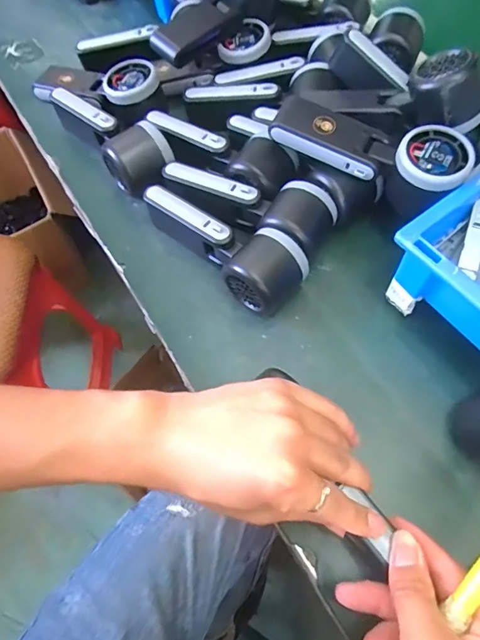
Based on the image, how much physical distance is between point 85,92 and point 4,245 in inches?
14.33

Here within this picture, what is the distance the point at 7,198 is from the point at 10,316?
69.6 cm

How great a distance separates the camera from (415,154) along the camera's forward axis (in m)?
0.366

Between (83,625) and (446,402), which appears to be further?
(83,625)

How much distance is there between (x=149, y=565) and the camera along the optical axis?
1.520ft

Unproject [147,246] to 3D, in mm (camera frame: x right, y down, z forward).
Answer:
(-91, -72, 448)

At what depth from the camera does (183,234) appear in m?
0.446

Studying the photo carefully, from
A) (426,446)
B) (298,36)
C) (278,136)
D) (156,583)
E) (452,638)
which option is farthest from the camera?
(298,36)

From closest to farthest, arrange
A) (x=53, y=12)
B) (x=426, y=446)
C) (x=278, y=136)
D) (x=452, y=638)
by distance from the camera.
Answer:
(x=452, y=638)
(x=426, y=446)
(x=278, y=136)
(x=53, y=12)

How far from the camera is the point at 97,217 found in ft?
1.542

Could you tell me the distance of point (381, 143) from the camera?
397 millimetres

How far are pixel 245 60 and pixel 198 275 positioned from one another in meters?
0.259

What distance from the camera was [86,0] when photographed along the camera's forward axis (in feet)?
2.014

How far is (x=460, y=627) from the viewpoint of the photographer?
253 millimetres

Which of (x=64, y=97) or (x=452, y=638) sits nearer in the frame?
(x=452, y=638)

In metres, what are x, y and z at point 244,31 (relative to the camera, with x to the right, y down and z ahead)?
(0.005, -0.318, 0.504)

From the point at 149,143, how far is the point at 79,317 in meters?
0.627

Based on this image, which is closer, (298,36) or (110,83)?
(110,83)

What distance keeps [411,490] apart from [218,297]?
22.2 centimetres

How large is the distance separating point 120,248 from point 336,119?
232mm

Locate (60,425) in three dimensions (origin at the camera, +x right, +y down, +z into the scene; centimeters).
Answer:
(-10.6, 6.2, 26.9)

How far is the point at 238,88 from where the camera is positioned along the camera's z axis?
481mm

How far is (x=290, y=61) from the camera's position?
49.0cm
